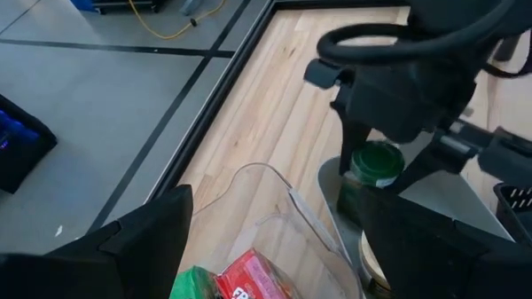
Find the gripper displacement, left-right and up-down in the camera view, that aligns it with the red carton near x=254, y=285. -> It needs 0.7 cm left and 11.6 cm down.
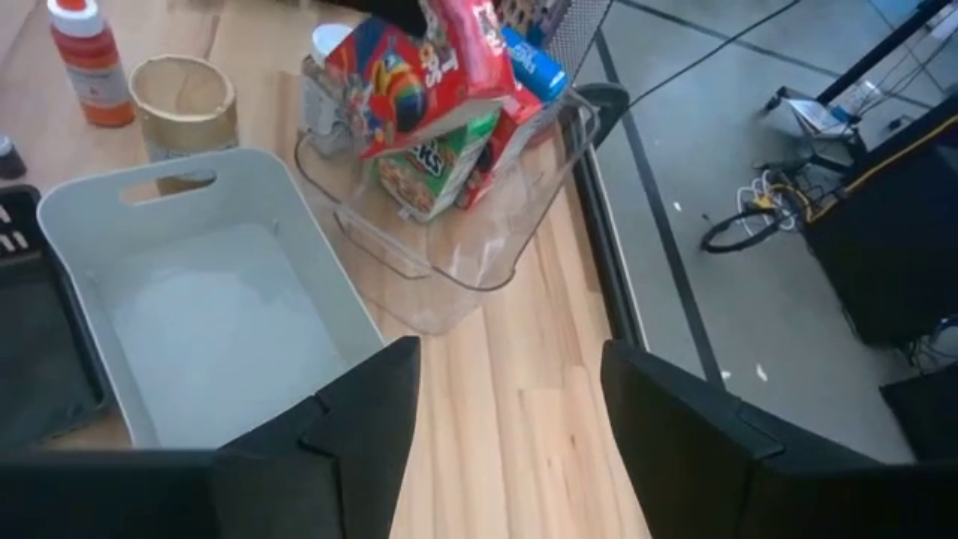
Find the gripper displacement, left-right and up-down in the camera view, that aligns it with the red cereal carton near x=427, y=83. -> It needs 3.8 cm left and 6.0 cm up.
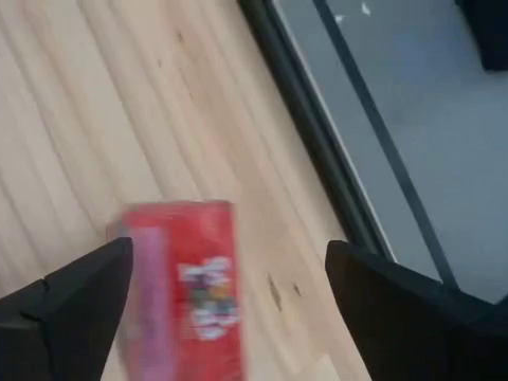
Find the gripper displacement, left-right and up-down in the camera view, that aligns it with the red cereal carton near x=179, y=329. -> It needs 2.0 cm left and 3.4 cm down.
